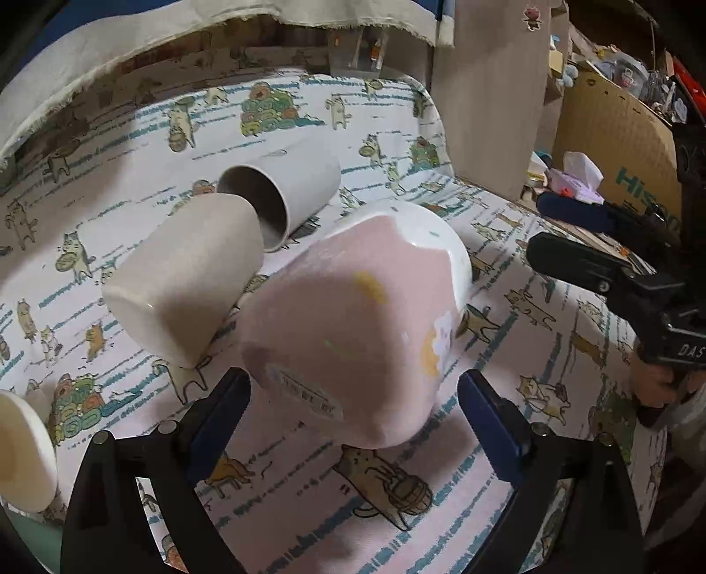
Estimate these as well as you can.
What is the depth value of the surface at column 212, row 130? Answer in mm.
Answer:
209 millimetres, roughly.
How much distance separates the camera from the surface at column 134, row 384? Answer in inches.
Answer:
It's about 5.0 inches away.
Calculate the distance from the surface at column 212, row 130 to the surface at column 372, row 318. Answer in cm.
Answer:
Straight line: 26.0 centimetres.
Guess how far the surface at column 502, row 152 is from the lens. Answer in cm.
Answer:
That's 34.2 centimetres.
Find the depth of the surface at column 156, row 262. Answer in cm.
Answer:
I'd say 11.5 centimetres.
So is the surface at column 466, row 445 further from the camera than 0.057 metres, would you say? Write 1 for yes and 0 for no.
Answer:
1
